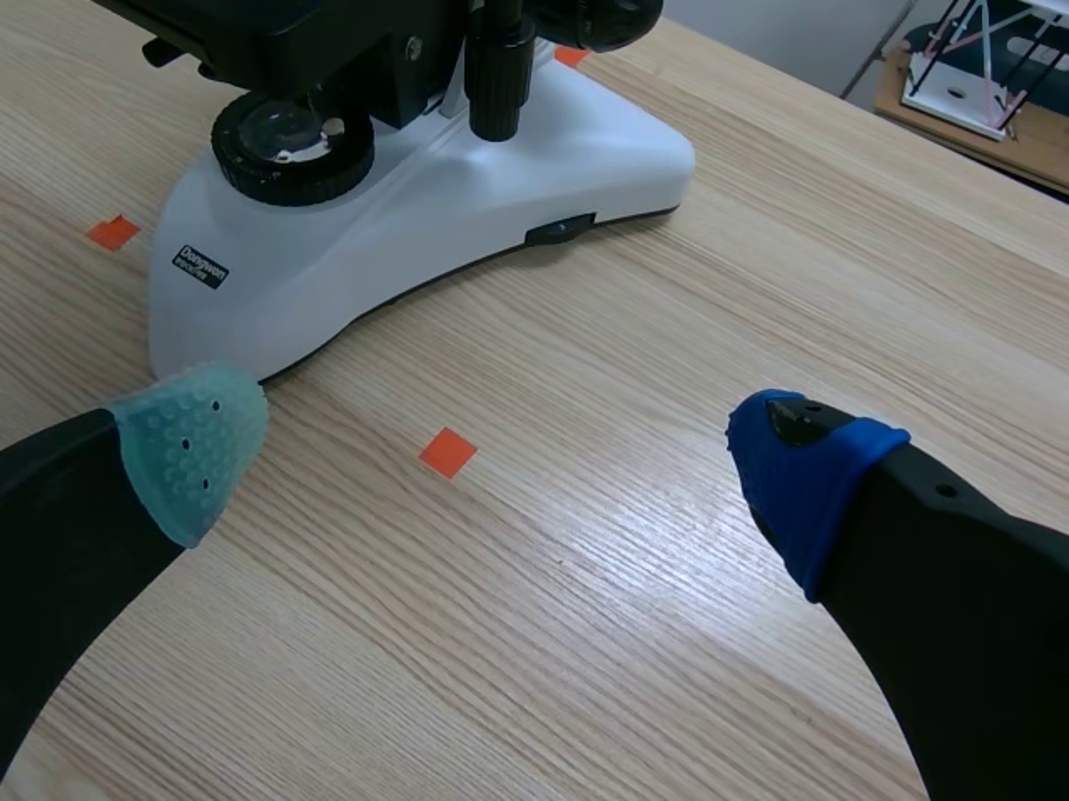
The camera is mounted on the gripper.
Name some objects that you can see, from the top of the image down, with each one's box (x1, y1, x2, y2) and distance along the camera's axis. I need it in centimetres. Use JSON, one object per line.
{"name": "white microscope", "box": [97, 0, 695, 379], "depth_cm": 27.6}
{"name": "white metal frame", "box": [902, 0, 1069, 140], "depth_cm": 99.2}
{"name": "orange tape square", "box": [555, 47, 590, 68], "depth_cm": 44.7}
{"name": "orange tape square", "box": [87, 215, 140, 252], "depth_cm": 33.6}
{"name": "orange tape square", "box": [419, 427, 478, 479], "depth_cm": 30.1}

